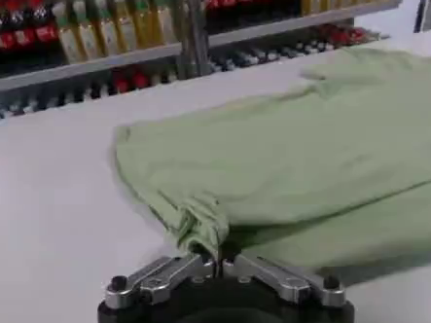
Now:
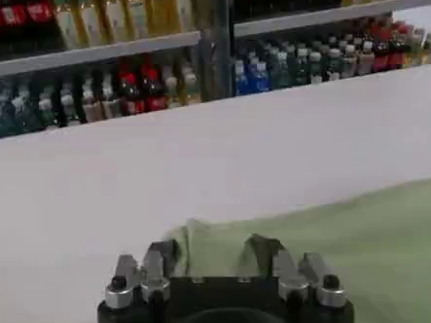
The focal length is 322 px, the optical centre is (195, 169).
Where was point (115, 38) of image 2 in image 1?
[109, 52]
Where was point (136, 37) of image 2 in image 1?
[127, 50]
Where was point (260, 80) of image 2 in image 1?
hidden
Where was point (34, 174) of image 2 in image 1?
[53, 128]
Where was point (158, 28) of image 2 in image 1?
[145, 42]
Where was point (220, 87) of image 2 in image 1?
hidden
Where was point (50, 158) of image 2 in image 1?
[63, 120]
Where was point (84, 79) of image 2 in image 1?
[84, 89]
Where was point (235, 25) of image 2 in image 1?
[210, 36]
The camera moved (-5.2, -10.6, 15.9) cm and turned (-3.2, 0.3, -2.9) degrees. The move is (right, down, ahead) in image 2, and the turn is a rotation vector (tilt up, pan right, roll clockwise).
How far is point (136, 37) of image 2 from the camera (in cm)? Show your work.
Same point in image 1: (127, 50)
Lens distortion: small
Corrected for the turn = (127, 50) rotated by (3.2, -0.3, 2.9) degrees = (130, 26)
Parallax in y = 26 - 37 = -11 px
Pixels from centre = 26 - 169 = -143 px
Depth = (focal length * move down - pixels from centre * move ahead) / parallax = (322 * (-10.6) - (-143) * 15.9) / (-11) = (-3413.2 - (-2273.7)) / (-11) = -1139.5 / (-11) = 103.6 cm
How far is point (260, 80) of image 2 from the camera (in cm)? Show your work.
Same point in image 1: hidden, so can't triangulate
Estimated depth: about 118.6 cm
